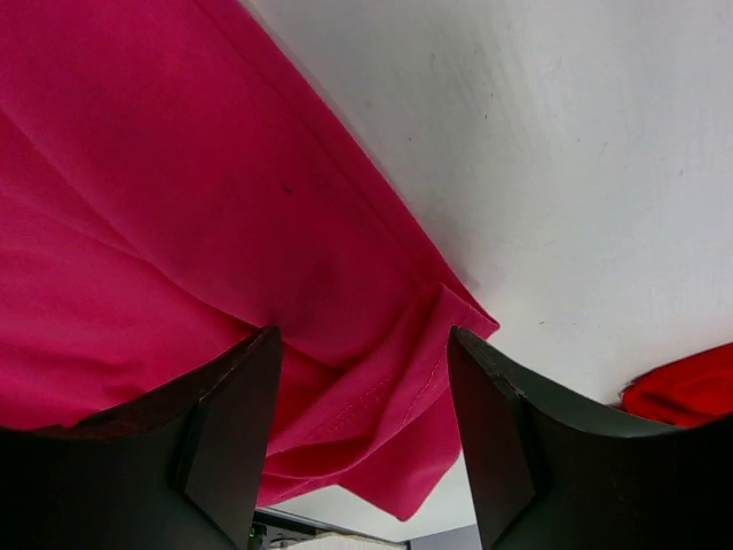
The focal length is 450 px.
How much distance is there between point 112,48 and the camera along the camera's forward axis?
10.4cm

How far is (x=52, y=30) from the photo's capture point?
3.92 inches

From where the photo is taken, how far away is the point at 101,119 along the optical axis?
0.371ft

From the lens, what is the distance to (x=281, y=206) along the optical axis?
139 mm

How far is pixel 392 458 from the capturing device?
0.219m

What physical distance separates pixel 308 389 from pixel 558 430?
12.9 centimetres

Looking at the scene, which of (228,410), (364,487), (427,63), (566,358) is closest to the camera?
(228,410)

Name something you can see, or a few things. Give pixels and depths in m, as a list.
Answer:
- shirt (172, 206): 0.130 m

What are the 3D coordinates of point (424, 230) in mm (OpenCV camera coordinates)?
(23, -16, 167)

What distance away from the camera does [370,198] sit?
0.144m

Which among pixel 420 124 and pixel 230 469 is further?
pixel 420 124

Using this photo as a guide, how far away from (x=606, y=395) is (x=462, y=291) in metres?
0.188

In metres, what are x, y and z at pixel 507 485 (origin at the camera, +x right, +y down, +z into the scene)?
(0.028, 0.041, 0.086)

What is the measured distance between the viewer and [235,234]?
140mm

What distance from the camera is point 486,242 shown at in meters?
0.174

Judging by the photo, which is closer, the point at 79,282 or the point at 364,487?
the point at 79,282

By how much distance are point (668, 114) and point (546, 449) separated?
124 millimetres

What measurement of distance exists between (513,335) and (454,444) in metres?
0.061
